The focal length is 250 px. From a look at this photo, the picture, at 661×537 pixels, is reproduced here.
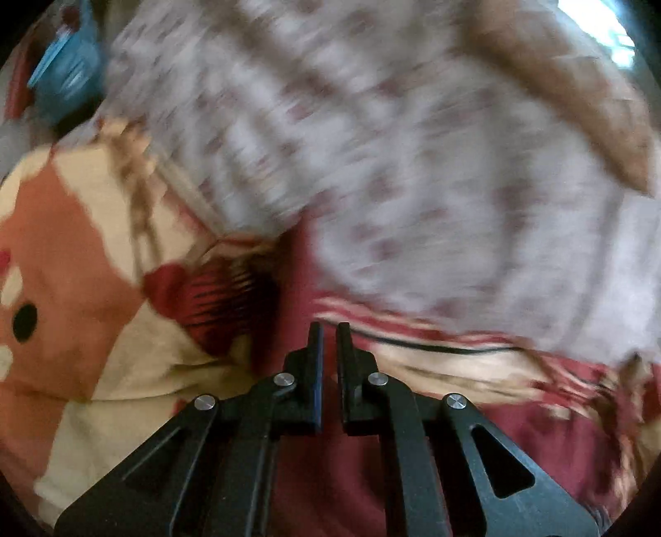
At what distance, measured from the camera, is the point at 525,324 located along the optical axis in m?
0.252

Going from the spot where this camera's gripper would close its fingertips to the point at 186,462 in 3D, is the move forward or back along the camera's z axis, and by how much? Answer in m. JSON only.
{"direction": "back", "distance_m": 0.091}

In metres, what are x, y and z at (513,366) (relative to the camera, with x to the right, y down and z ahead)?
(0.236, 0.121, 0.242)

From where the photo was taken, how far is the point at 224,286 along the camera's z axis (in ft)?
0.601

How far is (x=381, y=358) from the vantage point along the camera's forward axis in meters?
0.224

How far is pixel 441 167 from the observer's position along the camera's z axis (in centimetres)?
23.4

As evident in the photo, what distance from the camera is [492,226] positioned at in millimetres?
234

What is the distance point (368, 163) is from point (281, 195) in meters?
0.093

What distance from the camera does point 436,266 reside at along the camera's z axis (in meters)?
0.250

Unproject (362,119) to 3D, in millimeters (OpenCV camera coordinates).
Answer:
(37, -161, 235)

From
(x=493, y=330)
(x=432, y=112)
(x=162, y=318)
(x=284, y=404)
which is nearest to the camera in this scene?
(x=284, y=404)

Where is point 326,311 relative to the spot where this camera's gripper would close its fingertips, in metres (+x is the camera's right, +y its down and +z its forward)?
(0.000, 0.003, 0.108)

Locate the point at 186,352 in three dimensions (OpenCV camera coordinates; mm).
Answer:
(-111, 64, 172)

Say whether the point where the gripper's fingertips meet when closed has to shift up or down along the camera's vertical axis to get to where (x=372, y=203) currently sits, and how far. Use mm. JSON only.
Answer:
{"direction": "up", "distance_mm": 101}

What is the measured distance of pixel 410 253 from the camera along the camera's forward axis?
24.9 centimetres

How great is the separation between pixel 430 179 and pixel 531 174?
137 millimetres

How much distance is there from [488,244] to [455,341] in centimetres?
11.2

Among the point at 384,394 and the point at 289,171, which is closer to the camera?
the point at 384,394

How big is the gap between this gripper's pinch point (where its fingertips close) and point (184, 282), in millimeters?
121

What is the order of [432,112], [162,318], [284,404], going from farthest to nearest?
[432,112] → [162,318] → [284,404]

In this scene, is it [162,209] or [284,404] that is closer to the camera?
[284,404]

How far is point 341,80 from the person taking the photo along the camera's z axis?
0.223 m

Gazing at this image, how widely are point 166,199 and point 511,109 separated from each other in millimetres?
382

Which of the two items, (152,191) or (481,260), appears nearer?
(152,191)

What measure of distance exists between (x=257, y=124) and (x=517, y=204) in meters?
0.300

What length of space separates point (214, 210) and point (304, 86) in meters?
0.172

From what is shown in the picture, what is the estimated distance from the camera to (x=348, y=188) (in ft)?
0.790
